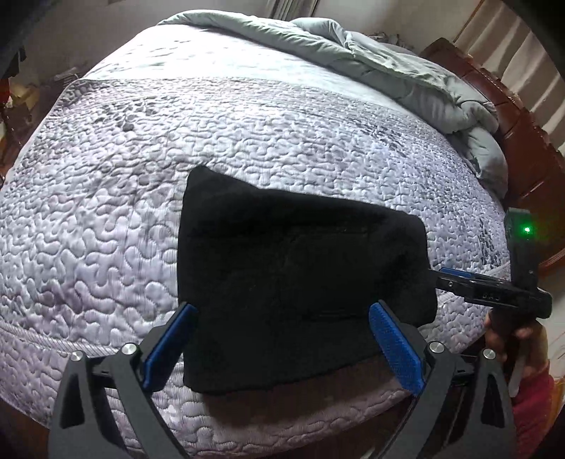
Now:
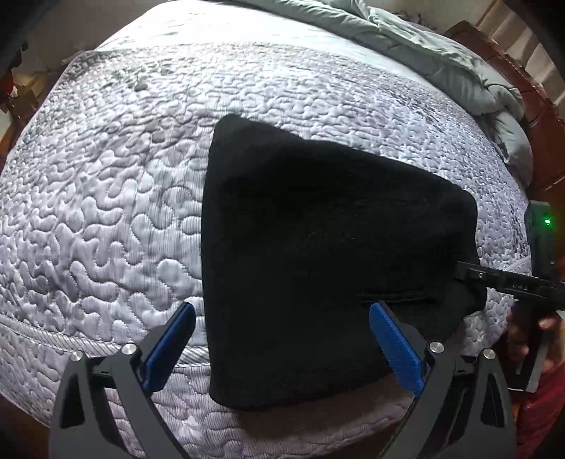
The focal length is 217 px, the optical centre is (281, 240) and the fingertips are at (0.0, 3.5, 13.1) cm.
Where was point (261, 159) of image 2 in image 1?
[223, 207]
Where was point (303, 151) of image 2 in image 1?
[255, 200]
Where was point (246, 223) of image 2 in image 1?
[214, 258]
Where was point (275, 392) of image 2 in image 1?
[244, 379]
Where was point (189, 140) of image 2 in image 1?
[168, 184]
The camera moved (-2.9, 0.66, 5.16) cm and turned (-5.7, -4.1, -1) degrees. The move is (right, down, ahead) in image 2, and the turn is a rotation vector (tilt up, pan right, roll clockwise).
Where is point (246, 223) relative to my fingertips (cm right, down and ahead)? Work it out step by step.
Same point in image 1: (214, 258)
Lens distortion: too large to triangulate
Depth: about 14.8 cm
Right of the camera = (x - centre x) * depth / focal length = (246 - 281) * 14.8 / 217 = -2.4 cm
Down from the camera = (y - centre y) * depth / focal length = (223 - 240) * 14.8 / 217 = -1.2 cm
From the fingertips = (right, down, depth) - fingertips = (-2.4, -1.2, 14.8) - (0.0, 3.5, 13.1) = (-2.4, -4.7, 1.7) cm
Would the fingertips close on that exact spot? no
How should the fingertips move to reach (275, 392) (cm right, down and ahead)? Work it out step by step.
Same point in image 1: (244, 379)
Lens distortion: too large to triangulate
Depth: about 11.6 cm
Right of the camera: about -0.4 cm
Down from the camera: about 9.9 cm
From the fingertips = (right, down, depth) - fingertips = (-0.4, 9.9, 11.6) - (0.0, 3.5, 13.1) = (-0.4, 6.4, -1.5) cm
Would the fingertips close on that exact spot? no
